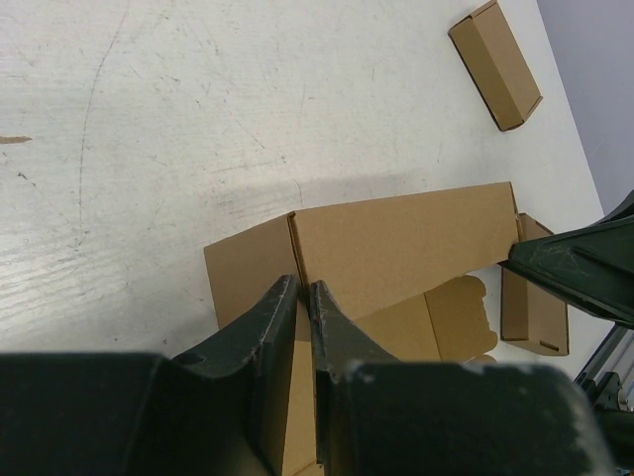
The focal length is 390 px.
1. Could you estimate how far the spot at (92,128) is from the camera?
Approximately 19.7 centimetres
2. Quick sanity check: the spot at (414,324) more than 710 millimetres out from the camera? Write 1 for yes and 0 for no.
0
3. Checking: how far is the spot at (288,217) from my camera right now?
Approximately 15.2 centimetres
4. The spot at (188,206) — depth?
Approximately 22.0 centimetres
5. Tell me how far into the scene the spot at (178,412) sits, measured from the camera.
Approximately 4.2 centimetres
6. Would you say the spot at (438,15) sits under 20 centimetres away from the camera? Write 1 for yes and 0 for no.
0
